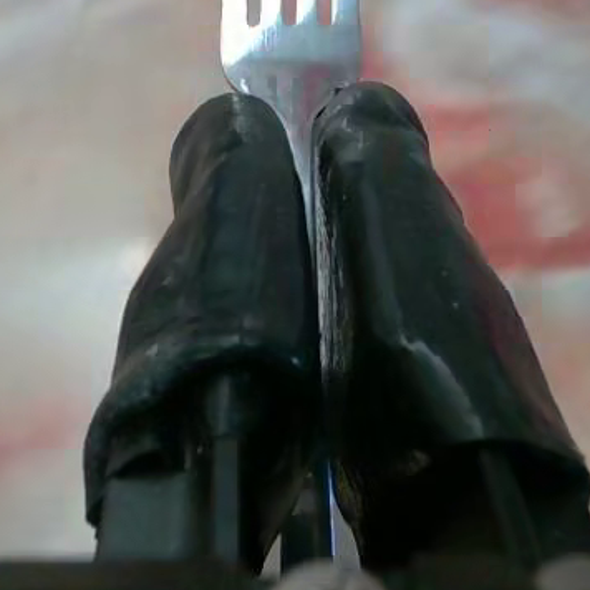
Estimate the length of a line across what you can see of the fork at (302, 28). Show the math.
True span ~ 2.3 cm
Edges: (221, 28), (358, 28)
Span in pixels = 358 - 221 = 137 px
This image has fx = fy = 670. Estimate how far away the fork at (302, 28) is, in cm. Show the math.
Depth = focal length * true span / span in pixels = 670 * 2.3 / 137 = 11.2 cm
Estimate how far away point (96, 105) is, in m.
0.230
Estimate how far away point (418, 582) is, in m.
0.055
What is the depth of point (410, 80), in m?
0.253
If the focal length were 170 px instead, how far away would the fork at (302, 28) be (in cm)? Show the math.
Depth = focal length * true span / span in pixels = 170 * 2.3 / 137 = 2.9 cm
